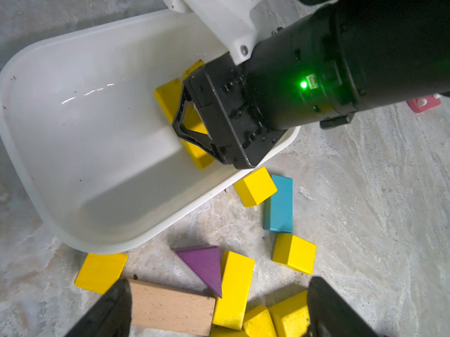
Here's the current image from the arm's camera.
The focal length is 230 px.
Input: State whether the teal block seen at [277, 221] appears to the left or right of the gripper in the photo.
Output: right
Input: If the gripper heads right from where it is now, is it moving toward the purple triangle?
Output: no
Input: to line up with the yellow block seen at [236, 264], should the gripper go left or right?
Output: right
